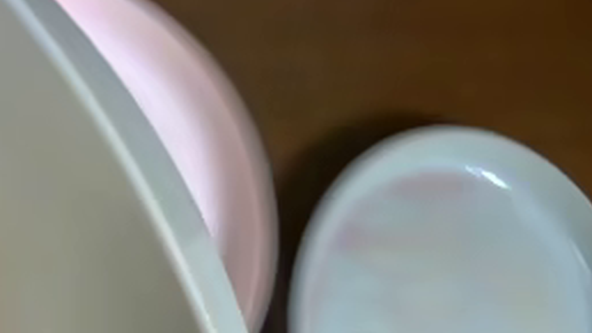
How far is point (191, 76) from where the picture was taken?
approx. 28.8 cm

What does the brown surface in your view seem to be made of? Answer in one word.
Wood

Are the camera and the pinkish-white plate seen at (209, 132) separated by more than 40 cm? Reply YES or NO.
NO

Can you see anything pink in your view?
Yes, there is something pale pink on the left side.

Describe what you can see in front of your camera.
I see a blurry close-up of smooth, rounded pieces that look like plates or shallow dishes on a dark brown surface. A large greyish-white one on the left overlaps a pale pink one, and a separate whitish one sits at the lower right.

